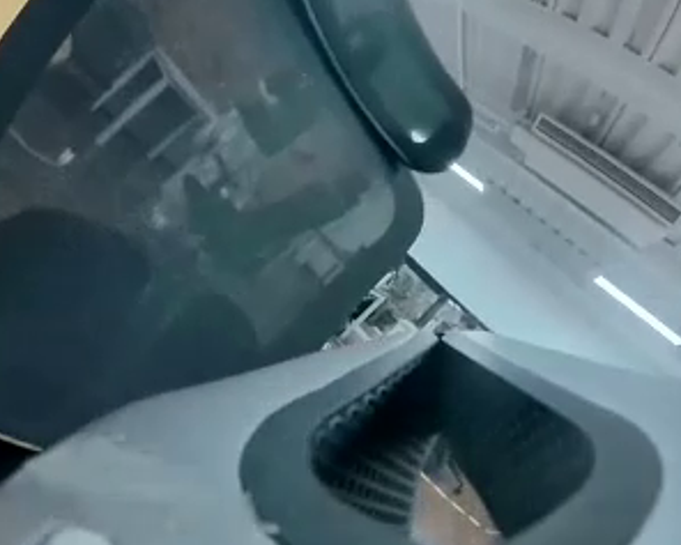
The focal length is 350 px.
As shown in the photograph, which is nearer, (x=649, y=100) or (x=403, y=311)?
(x=649, y=100)

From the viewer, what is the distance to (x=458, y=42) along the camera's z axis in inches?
95.94

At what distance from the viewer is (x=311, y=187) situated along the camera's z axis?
0.373 meters

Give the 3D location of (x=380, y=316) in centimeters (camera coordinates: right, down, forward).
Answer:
(46.2, 52.2, 424.7)

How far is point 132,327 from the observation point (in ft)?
1.037

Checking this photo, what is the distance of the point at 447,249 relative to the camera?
4.032 m

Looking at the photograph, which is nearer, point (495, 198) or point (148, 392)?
point (148, 392)

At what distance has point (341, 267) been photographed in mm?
451

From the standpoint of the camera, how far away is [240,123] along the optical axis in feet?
0.962

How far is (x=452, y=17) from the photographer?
2233mm

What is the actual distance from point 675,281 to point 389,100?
3.579m

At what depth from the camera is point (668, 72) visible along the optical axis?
1.211 m

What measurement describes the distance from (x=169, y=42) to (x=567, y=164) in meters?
2.808

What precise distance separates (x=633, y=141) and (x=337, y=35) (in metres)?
2.706

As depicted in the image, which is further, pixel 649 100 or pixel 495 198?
pixel 495 198

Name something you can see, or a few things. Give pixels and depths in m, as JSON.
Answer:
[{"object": "backrest", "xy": [123, 178], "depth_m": 0.258}]

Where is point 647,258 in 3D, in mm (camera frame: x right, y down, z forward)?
(2779, 80, 2496)

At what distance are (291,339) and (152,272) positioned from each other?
18.4 centimetres
